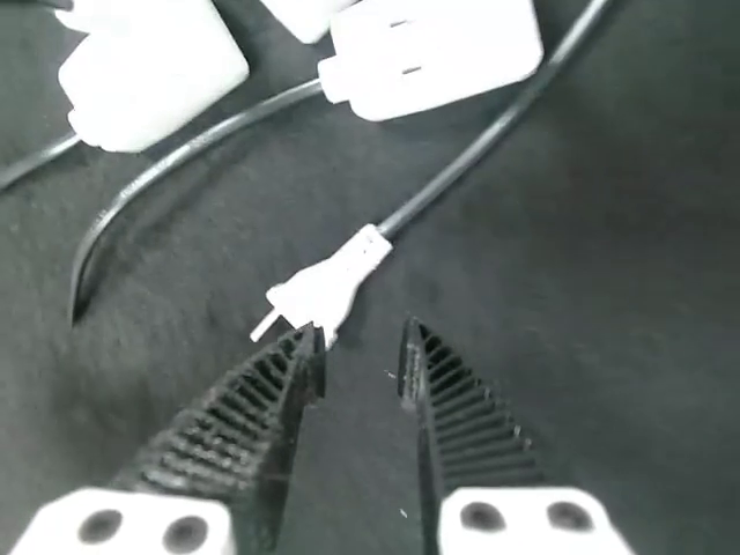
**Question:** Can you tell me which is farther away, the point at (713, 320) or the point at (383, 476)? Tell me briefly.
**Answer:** The point at (383, 476), by depth.

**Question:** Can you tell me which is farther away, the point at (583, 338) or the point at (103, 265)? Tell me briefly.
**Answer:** The point at (103, 265), by depth.

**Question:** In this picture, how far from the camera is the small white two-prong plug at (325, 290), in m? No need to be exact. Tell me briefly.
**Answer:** 0.16 meters or so.

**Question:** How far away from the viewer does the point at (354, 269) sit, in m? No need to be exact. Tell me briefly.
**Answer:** Close to 0.16 meters.

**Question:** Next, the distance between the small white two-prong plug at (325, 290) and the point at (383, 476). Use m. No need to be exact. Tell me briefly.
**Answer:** Approximately 0.07 meters.

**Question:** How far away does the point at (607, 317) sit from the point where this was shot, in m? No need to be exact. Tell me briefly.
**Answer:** About 0.16 meters from the camera.

